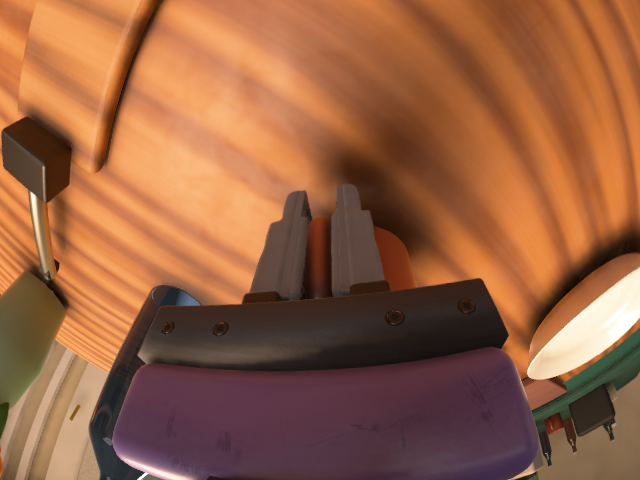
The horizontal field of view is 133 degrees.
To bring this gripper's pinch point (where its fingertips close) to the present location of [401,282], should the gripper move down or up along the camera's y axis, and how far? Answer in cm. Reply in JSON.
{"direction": "down", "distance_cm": 4.0}

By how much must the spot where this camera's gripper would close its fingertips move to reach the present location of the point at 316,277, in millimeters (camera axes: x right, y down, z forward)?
(-4, 31, -52)

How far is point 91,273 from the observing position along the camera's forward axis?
0.256 m

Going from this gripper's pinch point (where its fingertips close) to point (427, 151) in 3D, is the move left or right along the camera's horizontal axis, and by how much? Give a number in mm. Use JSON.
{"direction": "right", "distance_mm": 65}

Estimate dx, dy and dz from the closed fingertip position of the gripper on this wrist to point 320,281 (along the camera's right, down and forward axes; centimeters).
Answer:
(-0.3, 3.2, -5.3)

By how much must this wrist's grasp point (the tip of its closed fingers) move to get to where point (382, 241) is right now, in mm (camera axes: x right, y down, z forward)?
(34, 18, 9)

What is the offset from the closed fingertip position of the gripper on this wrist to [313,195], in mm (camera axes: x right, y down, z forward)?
(-7, -13, 31)

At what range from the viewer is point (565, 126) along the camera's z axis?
5.16 inches

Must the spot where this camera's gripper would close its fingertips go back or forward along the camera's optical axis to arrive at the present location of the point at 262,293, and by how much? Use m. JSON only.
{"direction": "back", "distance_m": 0.067}

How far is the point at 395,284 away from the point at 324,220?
5.3 centimetres

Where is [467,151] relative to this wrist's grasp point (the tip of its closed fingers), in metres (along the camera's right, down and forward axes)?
(0.093, -0.041, 0.003)

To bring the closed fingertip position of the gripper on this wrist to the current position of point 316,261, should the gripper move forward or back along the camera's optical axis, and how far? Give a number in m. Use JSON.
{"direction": "back", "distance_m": 0.047}

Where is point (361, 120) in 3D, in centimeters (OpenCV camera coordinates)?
(2.4, -7.0, 15.0)

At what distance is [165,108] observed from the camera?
145 millimetres

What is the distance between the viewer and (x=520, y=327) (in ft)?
0.920

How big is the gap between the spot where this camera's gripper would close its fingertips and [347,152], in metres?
0.041

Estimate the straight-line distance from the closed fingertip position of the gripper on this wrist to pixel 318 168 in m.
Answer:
0.034

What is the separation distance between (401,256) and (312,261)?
0.253 ft

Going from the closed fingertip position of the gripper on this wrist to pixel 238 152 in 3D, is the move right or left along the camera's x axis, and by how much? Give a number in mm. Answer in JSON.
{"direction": "left", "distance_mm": 55}
